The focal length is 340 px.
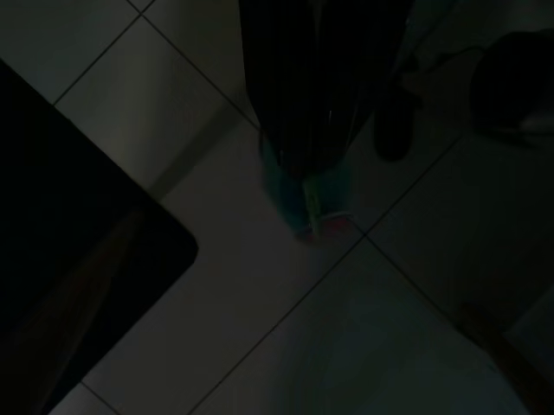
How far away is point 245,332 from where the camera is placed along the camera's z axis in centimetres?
71.6

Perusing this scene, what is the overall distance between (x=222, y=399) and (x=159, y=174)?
49.5 cm

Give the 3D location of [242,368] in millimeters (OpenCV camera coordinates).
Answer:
(-71, 329, 728)

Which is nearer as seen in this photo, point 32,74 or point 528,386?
point 528,386

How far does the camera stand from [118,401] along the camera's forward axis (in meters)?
0.74

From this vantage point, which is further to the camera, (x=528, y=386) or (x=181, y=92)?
(x=181, y=92)

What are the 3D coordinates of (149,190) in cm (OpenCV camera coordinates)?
(-24.6, -4.6, 66.4)

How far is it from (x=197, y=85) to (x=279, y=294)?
437mm

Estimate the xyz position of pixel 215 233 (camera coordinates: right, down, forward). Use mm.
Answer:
(-120, 39, 683)

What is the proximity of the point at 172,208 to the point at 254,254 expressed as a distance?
0.607ft

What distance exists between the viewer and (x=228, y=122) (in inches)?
25.50

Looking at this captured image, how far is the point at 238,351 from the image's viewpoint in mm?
722

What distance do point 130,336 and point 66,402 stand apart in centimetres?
22.1

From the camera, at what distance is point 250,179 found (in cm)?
66.6

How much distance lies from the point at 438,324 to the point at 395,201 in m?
0.28

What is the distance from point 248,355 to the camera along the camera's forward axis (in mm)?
723

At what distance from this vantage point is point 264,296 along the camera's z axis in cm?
70.3

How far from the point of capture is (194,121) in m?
0.65

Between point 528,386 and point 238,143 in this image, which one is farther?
point 238,143

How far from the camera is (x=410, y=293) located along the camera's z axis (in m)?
0.70

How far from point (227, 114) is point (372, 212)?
337 mm
